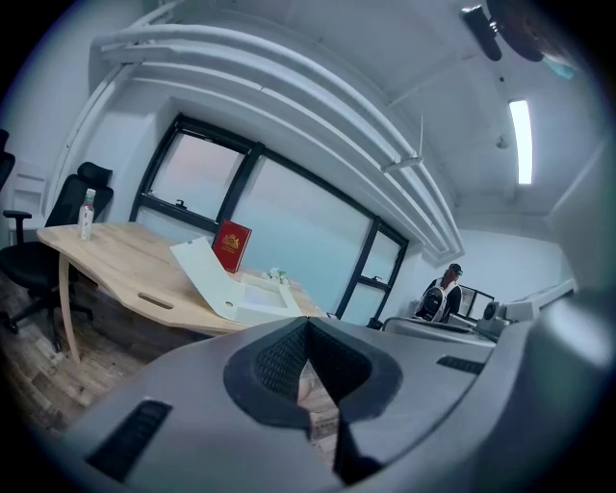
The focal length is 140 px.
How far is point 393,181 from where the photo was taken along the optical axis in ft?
4.48

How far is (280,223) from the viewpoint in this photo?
4.798 ft

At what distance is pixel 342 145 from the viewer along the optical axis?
3.822 feet

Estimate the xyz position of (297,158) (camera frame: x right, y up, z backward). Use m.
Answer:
(-0.085, 0.862, -1.282)

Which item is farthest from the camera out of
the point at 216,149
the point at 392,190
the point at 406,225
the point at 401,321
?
the point at 406,225

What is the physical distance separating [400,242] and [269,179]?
2164 mm

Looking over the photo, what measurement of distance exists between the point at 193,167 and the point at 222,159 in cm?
28.3

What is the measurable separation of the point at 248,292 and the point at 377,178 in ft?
5.34

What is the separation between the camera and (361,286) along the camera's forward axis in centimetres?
203.6

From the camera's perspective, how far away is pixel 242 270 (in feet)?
2.95

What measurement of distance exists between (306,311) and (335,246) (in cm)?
117.0

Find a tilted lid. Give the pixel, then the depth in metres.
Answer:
(206, 275), 0.470 metres

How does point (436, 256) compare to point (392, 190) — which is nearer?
point (392, 190)

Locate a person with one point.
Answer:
[443,295]

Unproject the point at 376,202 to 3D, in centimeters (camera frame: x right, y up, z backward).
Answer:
(80.3, 51.2, -153.7)

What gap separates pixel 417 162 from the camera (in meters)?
0.89

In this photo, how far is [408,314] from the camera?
2191 mm

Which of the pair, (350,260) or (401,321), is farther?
(350,260)

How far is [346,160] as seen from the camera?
127.7cm
